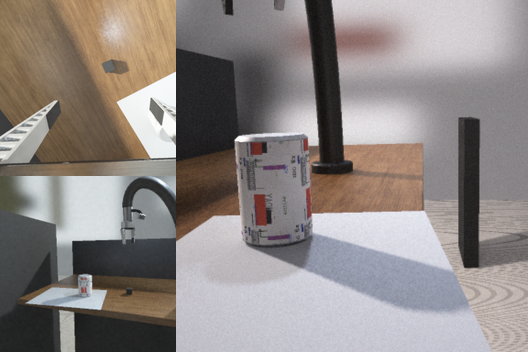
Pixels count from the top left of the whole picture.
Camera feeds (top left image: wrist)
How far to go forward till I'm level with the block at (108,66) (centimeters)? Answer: About 24.8 centimeters.
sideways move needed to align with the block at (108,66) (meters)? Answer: Looks like 0.014 meters to the right.
